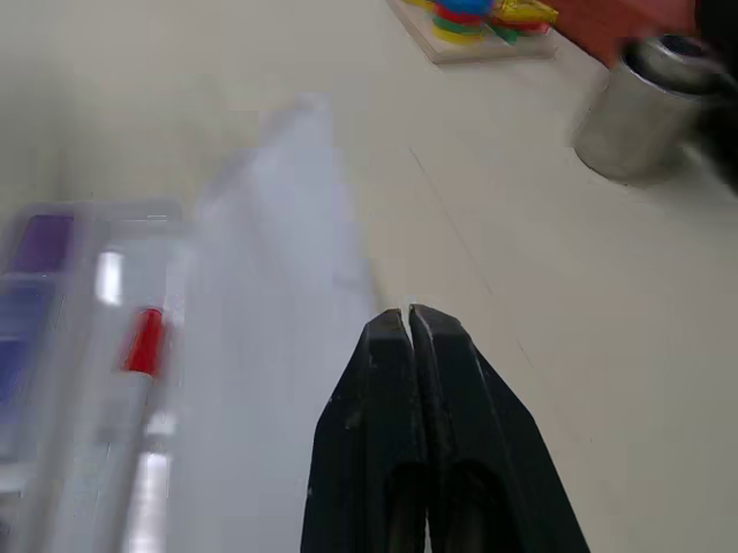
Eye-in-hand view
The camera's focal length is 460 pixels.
- Camera-wise, the spot at pixel (472, 355) or the spot at pixel (501, 296), which is closer? Answer in a sentence.
- I'd say the spot at pixel (472, 355).
- I'm trying to figure out if the spot at pixel (516, 361) or the spot at pixel (646, 191) is closer to the camera. Which? Answer in a sentence.
- The spot at pixel (516, 361) is closest.
- which is deeper the spot at pixel (487, 251) or the spot at pixel (135, 486)
Answer in a sentence.
- I think the spot at pixel (487, 251).
- Find the depth of the spot at pixel (457, 186). Answer in a sentence.
- That's 32.4 centimetres.
- Please estimate how far the spot at pixel (457, 186) lies from the spot at pixel (487, 251). Tell me briefly.
- 6.0 centimetres
